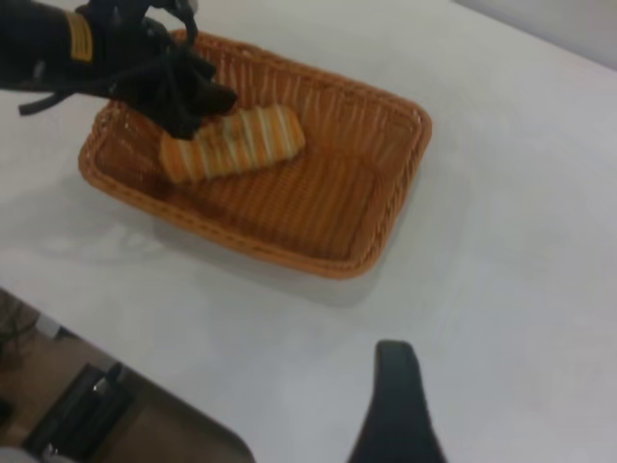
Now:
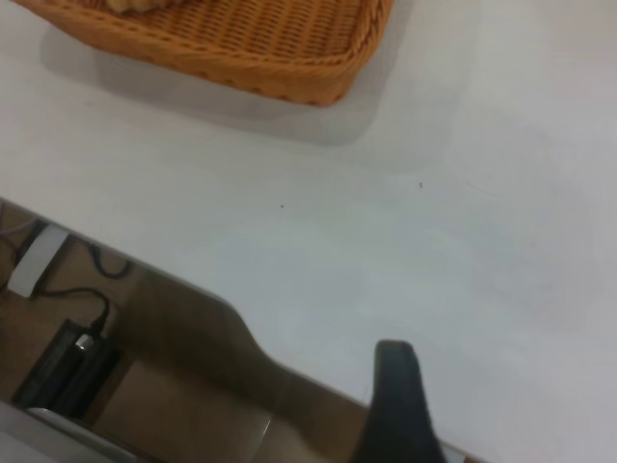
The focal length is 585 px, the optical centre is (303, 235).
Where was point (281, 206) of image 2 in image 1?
[293, 358]
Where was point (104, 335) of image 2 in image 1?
[120, 380]
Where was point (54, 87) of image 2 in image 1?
[117, 233]
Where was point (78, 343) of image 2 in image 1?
[95, 387]
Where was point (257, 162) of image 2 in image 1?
[276, 316]
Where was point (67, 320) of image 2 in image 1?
[88, 364]
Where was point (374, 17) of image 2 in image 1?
[379, 232]
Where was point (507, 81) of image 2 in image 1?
[487, 264]
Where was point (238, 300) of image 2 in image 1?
[251, 438]
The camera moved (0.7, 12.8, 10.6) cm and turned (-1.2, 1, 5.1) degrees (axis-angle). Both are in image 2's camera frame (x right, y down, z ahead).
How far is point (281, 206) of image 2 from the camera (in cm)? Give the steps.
In image 1: (293, 358)
Lens distortion: small
With the camera's turn undone = (293, 358) rotated by (1.2, -1, -5.1) degrees = (293, 346)
Shift in y = 346 - 206 = 140 px
Pixels from centre = 346 - 235 = 111 px
Depth = (focal length * move down - pixels from centre * move ahead) / shift = (585 * 12.8 - 111 * 10.6) / 140 = (7488 - 1176.6) / 140 = 6311.4 / 140 = 45.1 cm
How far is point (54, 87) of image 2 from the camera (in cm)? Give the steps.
In image 1: (117, 233)
Lens distortion: small
With the camera's turn undone = (117, 233) rotated by (1.2, -1, -5.1) degrees = (106, 238)
Shift in y = 238 - 87 = 151 px
Pixels from centre = 238 - 235 = 3 px
Depth = (focal length * move down - pixels from centre * move ahead) / shift = (585 * 12.8 - 3 * 10.6) / 151 = (7488 - 31.8) / 151 = 7456.2 / 151 = 49.4 cm
